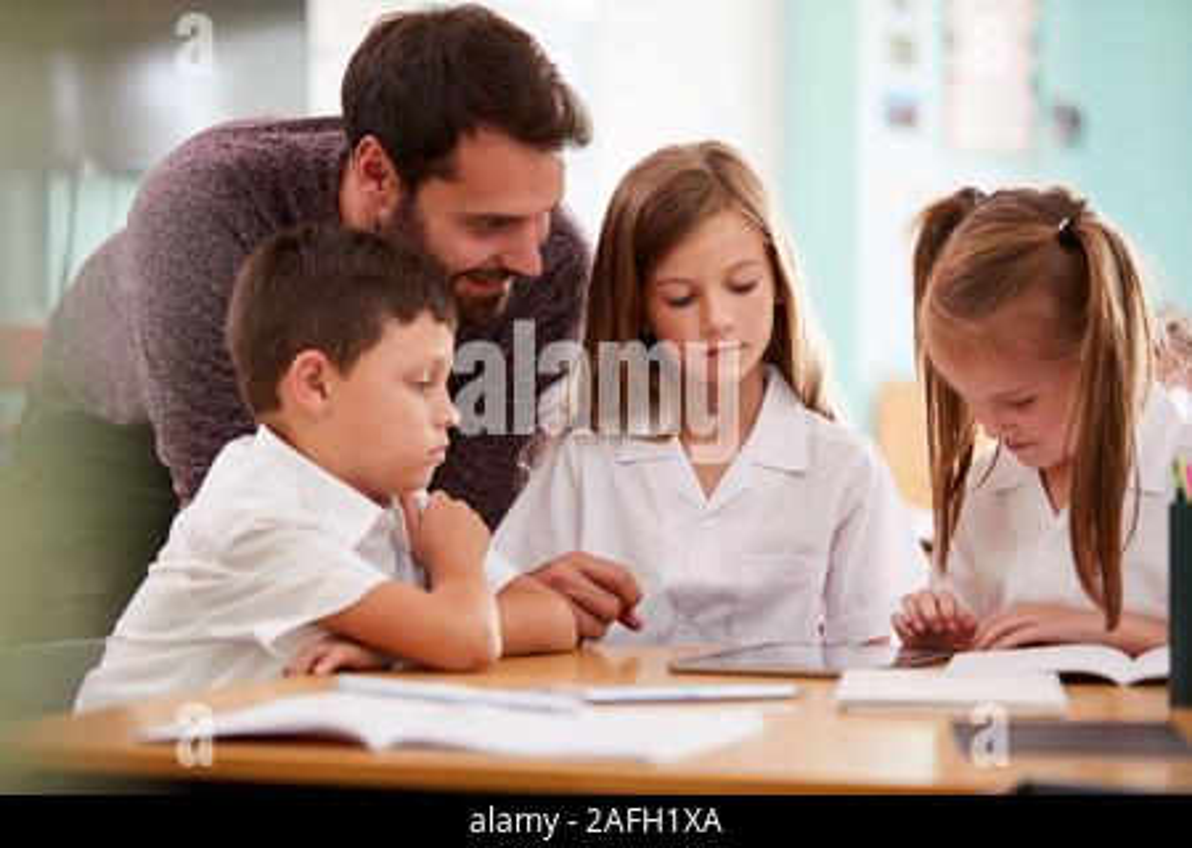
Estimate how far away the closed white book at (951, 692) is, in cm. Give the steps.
Edges: (834, 690), (1065, 692)
True size ~ 15.4 cm
Apparent size = sqrt((1065 - 834)**2 + (692 - 690)**2) = 231 px
Focal length ~ 3950 px
Distance from the camera = focal length * true size / apparent size = 3950 * 15.4 / 231 = 263.3 cm
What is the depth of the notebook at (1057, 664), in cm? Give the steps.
Edges: (948, 662), (1169, 667)
True size ~ 15.6 cm
Apparent size = sqrt((1169 - 948)**2 + (667 - 662)**2) = 221 px
Distance from the camera = focal length * true size / apparent size = 3950 * 15.6 / 221 = 278.8 cm
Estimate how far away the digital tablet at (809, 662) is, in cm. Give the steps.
Edges: (675, 661), (948, 659)
True size ~ 20.0 cm
Apparent size = sqrt((948 - 675)**2 + (661 - 659)**2) = 273 px
Distance from the camera = focal length * true size / apparent size = 3950 * 20.0 / 273 = 289.4 cm
